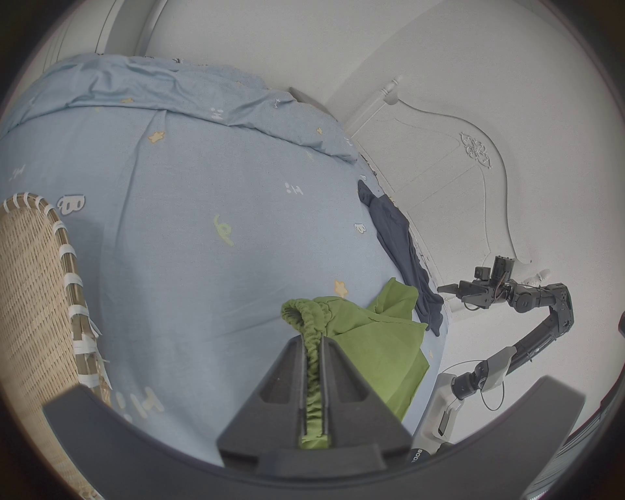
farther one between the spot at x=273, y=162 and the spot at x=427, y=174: the spot at x=427, y=174
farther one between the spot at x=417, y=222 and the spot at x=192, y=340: the spot at x=417, y=222
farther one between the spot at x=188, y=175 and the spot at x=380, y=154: the spot at x=380, y=154
